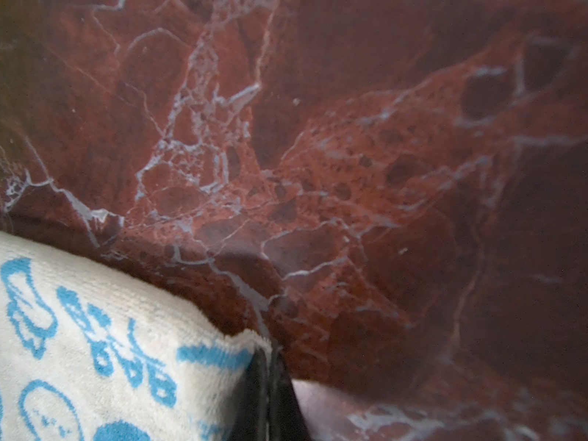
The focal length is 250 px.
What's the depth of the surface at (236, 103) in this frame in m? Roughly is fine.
0.08 metres
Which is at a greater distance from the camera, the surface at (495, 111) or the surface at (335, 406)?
the surface at (335, 406)
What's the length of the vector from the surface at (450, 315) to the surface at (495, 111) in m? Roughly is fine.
0.05 metres
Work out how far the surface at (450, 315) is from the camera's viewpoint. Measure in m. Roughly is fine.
0.08 metres
